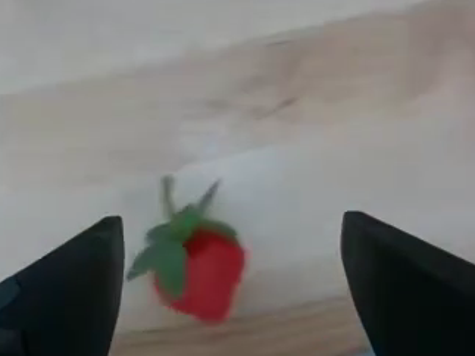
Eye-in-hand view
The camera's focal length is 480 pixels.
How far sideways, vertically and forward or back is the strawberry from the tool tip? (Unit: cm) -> 0.8 centimeters to the left, 2.6 centimeters down, 3.0 centimeters forward
